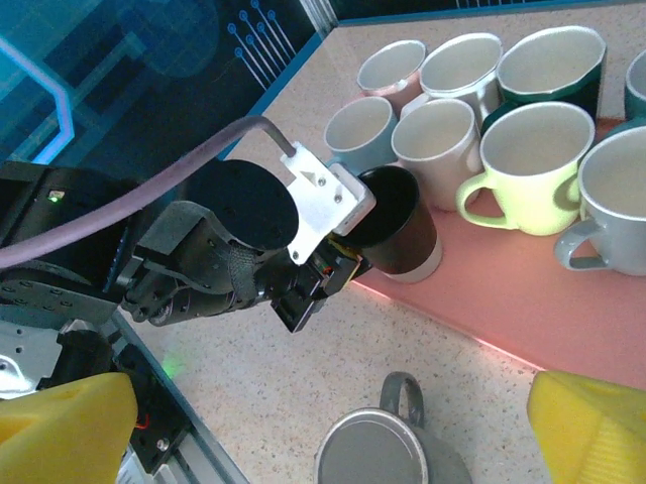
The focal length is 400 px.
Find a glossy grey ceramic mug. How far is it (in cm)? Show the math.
Pixel: (613, 168)
Edges: (600, 143), (600, 268)
Size in pixels = 268 − 143 = 125 px
True size ≈ 9.7 cm
Depth = focal length × true size / size in pixels = 400 × 9.7 / 125 = 31.0 cm
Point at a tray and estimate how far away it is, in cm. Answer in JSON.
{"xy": [499, 287], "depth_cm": 37.0}
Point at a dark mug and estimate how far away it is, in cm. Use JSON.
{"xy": [555, 65], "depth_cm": 35.4}
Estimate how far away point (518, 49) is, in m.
0.366
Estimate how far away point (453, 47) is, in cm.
41.8
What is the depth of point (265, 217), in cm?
21.1
